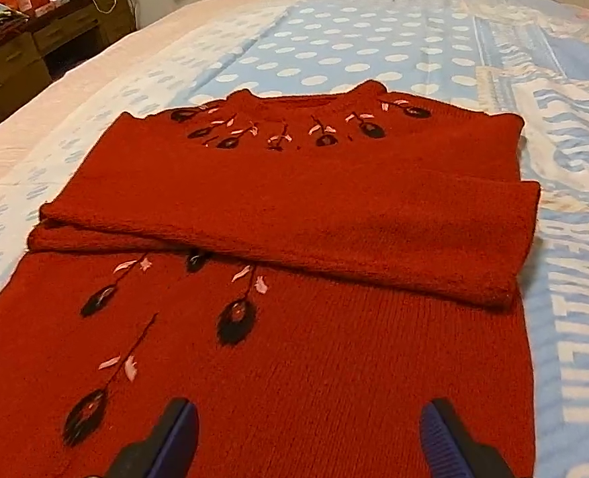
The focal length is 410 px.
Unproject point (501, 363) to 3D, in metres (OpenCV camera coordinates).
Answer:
(0.089, 0.051, 0.155)

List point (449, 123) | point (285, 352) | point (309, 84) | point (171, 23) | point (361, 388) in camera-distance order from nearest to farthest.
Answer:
point (361, 388) < point (285, 352) < point (449, 123) < point (309, 84) < point (171, 23)

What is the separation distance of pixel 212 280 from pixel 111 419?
97 millimetres

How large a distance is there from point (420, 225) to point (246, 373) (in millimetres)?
122

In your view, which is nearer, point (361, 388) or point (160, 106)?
point (361, 388)

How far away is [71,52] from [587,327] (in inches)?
100.25

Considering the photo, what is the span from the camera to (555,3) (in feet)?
2.940

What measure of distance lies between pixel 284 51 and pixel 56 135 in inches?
14.41

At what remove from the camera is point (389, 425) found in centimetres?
14.2

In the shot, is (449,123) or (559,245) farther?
(449,123)

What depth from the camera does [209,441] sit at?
148 mm

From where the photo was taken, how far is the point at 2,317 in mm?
241

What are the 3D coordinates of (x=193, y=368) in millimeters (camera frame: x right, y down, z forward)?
(-47, 59, 180)

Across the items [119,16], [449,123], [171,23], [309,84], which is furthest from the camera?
[119,16]

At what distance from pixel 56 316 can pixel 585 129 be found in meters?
0.481

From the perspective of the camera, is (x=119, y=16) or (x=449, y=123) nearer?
(x=449, y=123)

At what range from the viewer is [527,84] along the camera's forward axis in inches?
16.30

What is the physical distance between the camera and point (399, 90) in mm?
415

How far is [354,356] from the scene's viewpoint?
0.565 ft

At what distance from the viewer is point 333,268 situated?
8.41 inches

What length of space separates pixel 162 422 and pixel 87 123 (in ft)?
1.858

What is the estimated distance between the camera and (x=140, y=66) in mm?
702

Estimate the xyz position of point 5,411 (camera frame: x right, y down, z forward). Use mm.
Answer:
(-162, 88, 172)
